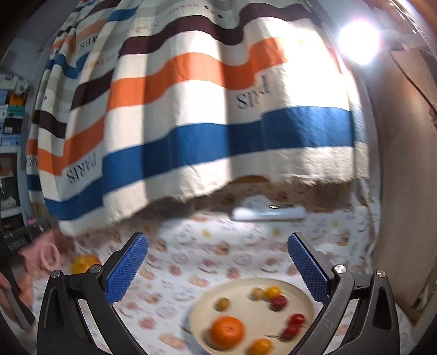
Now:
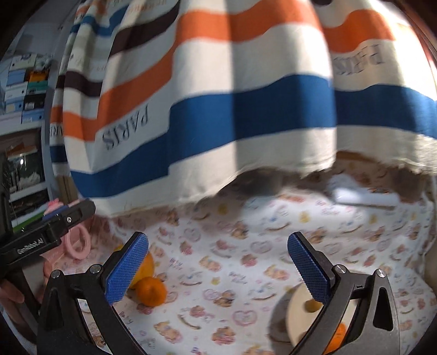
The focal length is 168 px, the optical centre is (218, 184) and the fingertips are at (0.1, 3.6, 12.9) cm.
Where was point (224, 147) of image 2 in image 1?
[135, 183]
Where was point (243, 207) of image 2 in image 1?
[160, 227]
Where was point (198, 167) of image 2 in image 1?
[118, 197]
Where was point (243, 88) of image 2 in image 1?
[149, 140]
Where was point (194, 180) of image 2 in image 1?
[116, 207]
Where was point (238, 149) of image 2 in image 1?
[146, 184]
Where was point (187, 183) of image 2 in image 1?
[112, 209]
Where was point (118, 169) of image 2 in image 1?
[78, 199]
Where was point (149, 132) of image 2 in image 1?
[97, 173]
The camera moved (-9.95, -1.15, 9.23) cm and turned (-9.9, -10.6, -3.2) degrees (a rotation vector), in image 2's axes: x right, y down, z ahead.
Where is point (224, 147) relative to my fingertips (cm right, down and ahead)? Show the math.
Match in image 1: (135, 183)
Lens distortion: too large to triangulate
Estimated depth ≈ 19.0 cm
Right of the camera = (x − centre x) × depth / focal length = (224 − 218) × 19.0 / 168 = 0.7 cm
Down from the camera = (y − centre y) × depth / focal length = (147 − 184) × 19.0 / 168 = -4.2 cm
Offset = (right, down, depth) − fingertips = (0.7, -4.2, 19.0) − (0.1, 3.6, 12.9) = (0.6, -7.8, 6.1) cm
Would closing now pinch that exact spot? no
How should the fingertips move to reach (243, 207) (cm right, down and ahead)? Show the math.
Match in image 1: (160, 227)
Lens distortion: too large to triangulate
Estimated depth ≈ 26.1 cm
Right of the camera = (x − centre x) × depth / focal length = (243 − 218) × 26.1 / 168 = 3.9 cm
Down from the camera = (y − centre y) × depth / focal length = (207 − 184) × 26.1 / 168 = 3.6 cm
Offset = (right, down, depth) − fingertips = (3.9, 3.6, 26.1) − (0.1, 3.6, 12.9) = (3.8, 0.0, 13.2) cm
Would closing now pinch that exact spot? no
